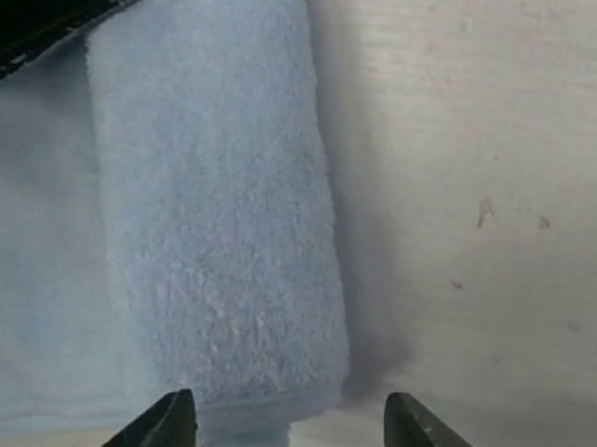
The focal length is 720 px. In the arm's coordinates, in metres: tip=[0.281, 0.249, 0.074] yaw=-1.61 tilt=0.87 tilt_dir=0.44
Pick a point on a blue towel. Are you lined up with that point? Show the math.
Blue towel: pixel (19, 284)
Spot straight below the gripper: (396, 362)
Gap right in the image ≈ -0.135 m
Gap up in the image ≈ 0.019 m
Image right, in the arm's axes = (cos(yaw), sin(yaw)) = (cos(-1.61), sin(-1.61)) = (-0.039, -0.999)
Image up, in the arm's axes = (-sin(yaw), cos(yaw)) = (0.999, -0.039)
Move = gap right · image right + gap up · image up = -0.135 · (-0.039, -0.999) + 0.019 · (0.999, -0.039) = (0.024, 0.134) m
Goal = tip + move = (0.281, 0.249) + (0.024, 0.134) = (0.305, 0.383) m
Distance to move = √(0.024² + 0.134²) = 0.136 m
Lined up (within 0.02 m)? 0.136 ≥ 0.02, so no
